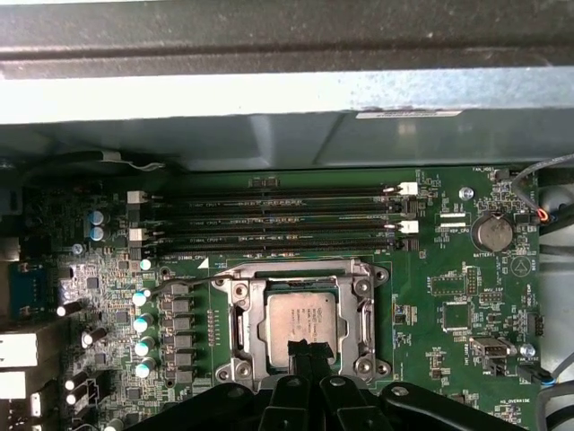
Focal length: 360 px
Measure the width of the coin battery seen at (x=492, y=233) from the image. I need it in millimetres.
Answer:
25
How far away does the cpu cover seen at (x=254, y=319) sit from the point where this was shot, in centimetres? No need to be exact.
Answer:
20
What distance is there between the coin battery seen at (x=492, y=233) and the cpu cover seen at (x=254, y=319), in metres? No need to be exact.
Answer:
0.15
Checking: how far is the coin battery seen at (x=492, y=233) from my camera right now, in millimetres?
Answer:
202
